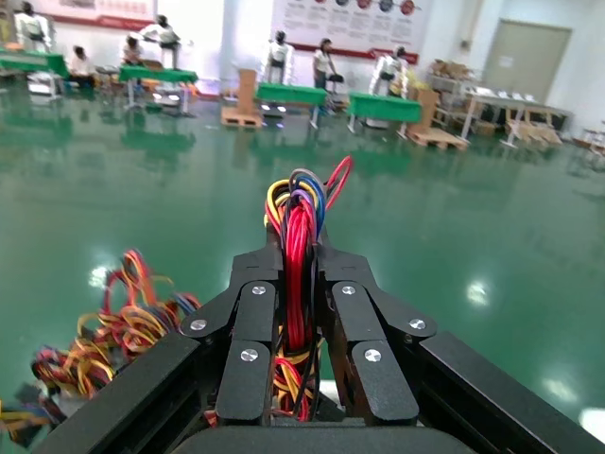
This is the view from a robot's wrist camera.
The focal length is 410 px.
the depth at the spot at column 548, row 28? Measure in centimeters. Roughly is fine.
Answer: Maybe 933 cm.
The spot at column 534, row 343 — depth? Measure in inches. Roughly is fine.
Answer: Approximately 106 in.
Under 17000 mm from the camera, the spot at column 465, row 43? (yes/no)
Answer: Yes
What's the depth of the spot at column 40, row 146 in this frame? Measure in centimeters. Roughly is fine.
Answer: 441 cm, roughly.
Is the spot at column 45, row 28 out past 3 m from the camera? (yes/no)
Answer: Yes
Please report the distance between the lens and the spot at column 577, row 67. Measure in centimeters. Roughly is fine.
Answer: I'd estimate 922 cm.
